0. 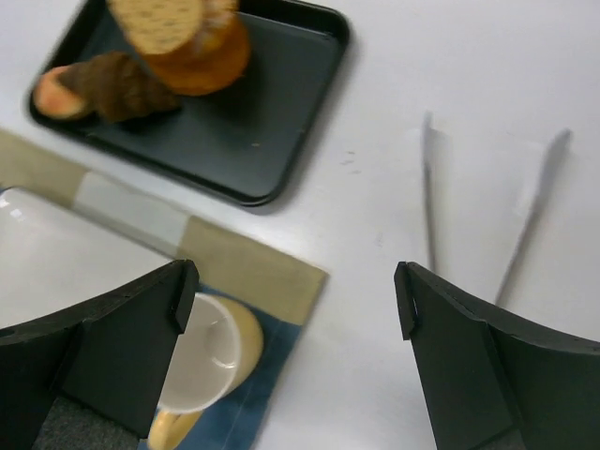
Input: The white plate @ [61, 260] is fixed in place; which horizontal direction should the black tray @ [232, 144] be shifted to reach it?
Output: left
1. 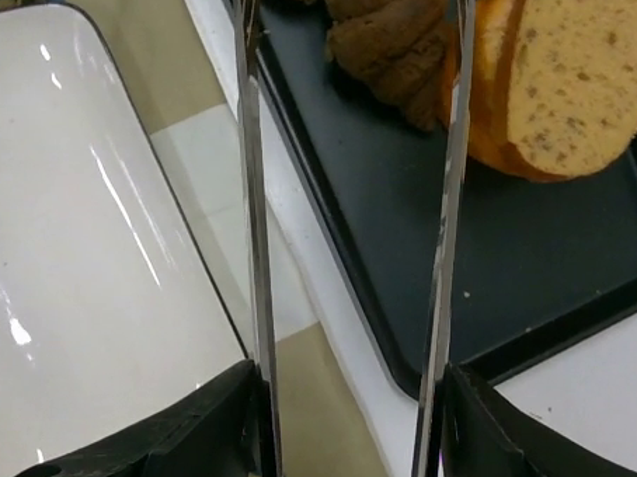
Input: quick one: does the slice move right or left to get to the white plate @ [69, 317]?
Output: left
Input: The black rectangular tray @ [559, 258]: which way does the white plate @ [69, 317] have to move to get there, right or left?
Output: right
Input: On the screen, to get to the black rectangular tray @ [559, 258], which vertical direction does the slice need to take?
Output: down
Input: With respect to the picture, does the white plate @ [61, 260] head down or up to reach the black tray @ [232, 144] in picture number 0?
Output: up
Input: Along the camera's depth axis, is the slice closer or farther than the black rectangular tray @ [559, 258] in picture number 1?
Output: closer
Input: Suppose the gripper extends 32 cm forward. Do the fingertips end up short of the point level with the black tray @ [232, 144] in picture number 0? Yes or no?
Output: no
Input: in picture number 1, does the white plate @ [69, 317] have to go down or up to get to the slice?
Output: up
